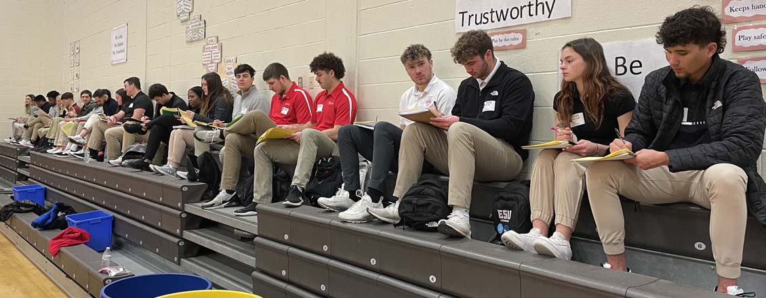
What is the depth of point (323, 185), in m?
3.441
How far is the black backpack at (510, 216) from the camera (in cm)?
232.2
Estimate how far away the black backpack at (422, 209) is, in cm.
241.4
